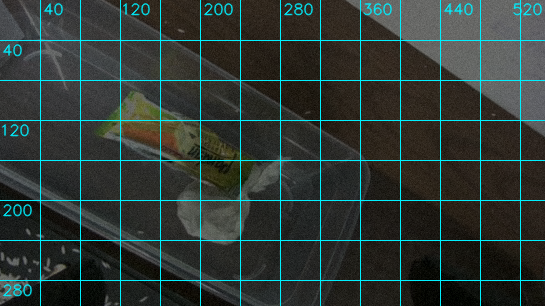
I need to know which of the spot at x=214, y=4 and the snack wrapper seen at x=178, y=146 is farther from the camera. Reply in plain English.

Of the spot at x=214, y=4 and the snack wrapper seen at x=178, y=146, the more distant from the viewpoint is the spot at x=214, y=4.

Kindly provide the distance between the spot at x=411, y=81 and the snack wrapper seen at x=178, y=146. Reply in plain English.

In the real scene, the spot at x=411, y=81 and the snack wrapper seen at x=178, y=146 are separated by 30.5 cm, point to point.

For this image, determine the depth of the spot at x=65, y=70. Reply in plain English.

The spot at x=65, y=70 appears at a camera distance of 30.6 cm.

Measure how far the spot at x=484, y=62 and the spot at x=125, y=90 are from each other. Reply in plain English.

The segment joining the spot at x=484, y=62 and the spot at x=125, y=90 has a length of 42.0 cm.

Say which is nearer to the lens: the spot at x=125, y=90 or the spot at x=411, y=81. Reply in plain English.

Out of the spot at x=125, y=90 and the spot at x=411, y=81, closest to the camera is the spot at x=125, y=90.

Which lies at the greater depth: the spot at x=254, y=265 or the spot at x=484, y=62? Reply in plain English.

When the spot at x=254, y=265 and the spot at x=484, y=62 are compared by camera distance, the farther is the spot at x=484, y=62.

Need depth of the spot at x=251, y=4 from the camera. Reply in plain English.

Along the camera's viewing axis, the spot at x=251, y=4 is 39.9 cm out.

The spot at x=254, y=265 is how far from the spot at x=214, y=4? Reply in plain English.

The vector from the spot at x=214, y=4 to the spot at x=254, y=265 has a length of 28.5 cm.

